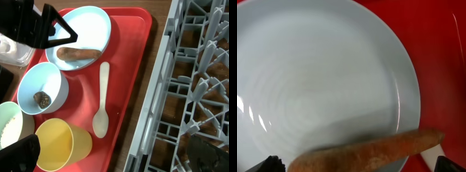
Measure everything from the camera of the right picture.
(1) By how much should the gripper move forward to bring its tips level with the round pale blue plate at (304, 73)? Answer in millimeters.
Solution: around 79 millimeters
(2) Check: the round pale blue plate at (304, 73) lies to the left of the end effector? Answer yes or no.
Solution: yes
